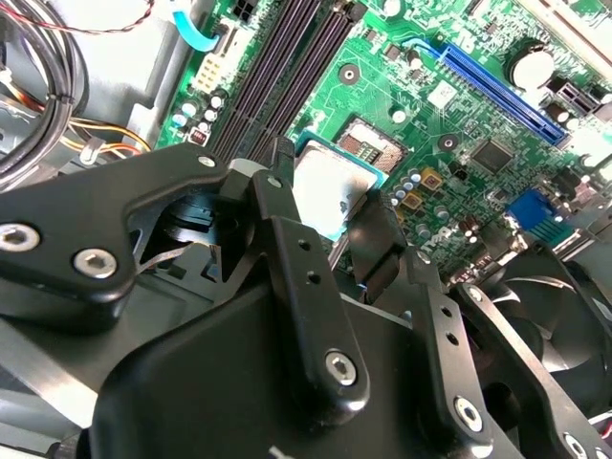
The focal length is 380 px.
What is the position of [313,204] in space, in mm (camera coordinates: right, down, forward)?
(3, -10, 155)

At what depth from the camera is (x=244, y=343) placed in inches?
2.70

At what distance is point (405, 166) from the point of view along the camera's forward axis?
245 mm

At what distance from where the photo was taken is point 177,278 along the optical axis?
33.4 centimetres

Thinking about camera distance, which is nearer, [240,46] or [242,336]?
[242,336]

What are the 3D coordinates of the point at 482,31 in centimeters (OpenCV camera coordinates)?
(9.2, -10.2, 19.4)

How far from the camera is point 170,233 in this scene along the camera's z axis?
0.10 m

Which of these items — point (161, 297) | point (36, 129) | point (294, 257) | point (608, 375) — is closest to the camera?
point (294, 257)

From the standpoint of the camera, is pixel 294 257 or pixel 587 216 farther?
pixel 587 216

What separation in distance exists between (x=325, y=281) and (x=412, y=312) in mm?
32

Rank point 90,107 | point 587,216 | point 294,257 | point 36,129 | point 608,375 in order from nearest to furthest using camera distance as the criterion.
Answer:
point 294,257
point 608,375
point 36,129
point 587,216
point 90,107

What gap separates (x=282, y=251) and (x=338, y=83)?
6.31 inches

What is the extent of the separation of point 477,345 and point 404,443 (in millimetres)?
61

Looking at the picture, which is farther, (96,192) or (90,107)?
(90,107)

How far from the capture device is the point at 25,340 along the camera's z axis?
0.197 ft

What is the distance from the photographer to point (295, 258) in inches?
3.30

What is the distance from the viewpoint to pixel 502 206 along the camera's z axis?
0.26m

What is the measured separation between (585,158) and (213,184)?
237 millimetres

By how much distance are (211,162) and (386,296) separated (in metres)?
0.07

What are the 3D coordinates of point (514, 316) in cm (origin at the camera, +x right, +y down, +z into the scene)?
(11.9, 5.0, 21.2)

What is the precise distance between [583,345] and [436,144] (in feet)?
0.43

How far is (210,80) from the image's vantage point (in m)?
0.21

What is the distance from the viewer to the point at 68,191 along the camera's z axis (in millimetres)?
72
